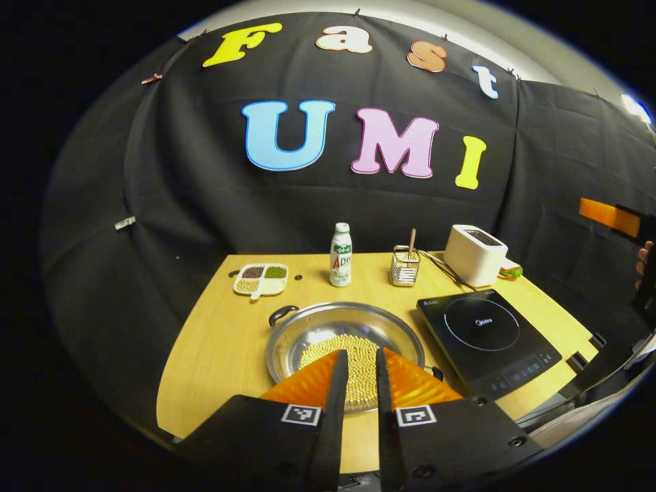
Distance of the black induction cooktop at (488, 338) relative to the stick at (412, 242)? I need it in mm. Tell me briefly.
About 416 mm apart.
Camera-to-wooden table at (224, 355) range? I need it in mm. Tell me briefly.
It's about 376 mm away.
Along the viewing direction, how far away is point (219, 383)? I need it in mm. Tell me briefly.
Close to 305 mm.
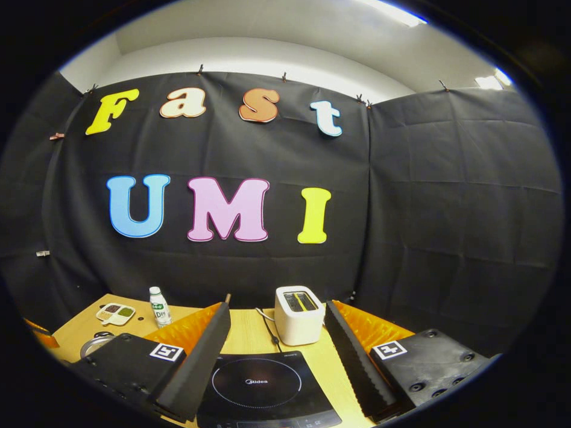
Distance of point (345, 246) relative to point (169, 190)? I need it in mm. Tell me briefly.
About 985 mm apart.
Camera-to-point (346, 93) range? I need it in mm. Tell me briefly.
It's about 1122 mm away.
Along the viewing direction, how far away is point (240, 237)? I need it in mm. Tell me briefly.
Close to 881 mm.
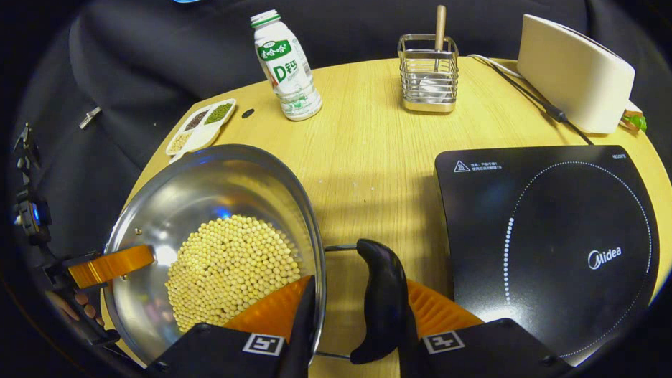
Distance of point (250, 77) relative to the white bottle at (286, 65)? I need it in mm. Tell me briefly.
About 391 mm apart.
Camera-to-white bottle at (286, 65) range? I need it in mm. Tell me briefly.
It's about 264 mm away.
Along the viewing direction, how far away is the pot at (205, 187)? I need it in mm. Tell me briefly.
Close to 226 mm.
